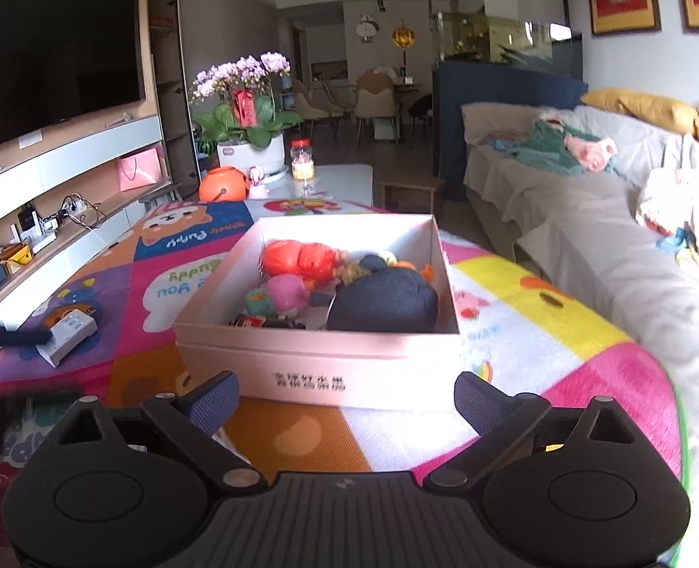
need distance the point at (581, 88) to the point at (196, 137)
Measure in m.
2.946 m

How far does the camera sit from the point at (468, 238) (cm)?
161.8 cm

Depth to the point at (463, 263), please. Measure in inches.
15.9 in

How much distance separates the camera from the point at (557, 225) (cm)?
75.7 cm

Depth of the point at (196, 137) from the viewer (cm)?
265.5 cm

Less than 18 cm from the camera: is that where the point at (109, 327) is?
no

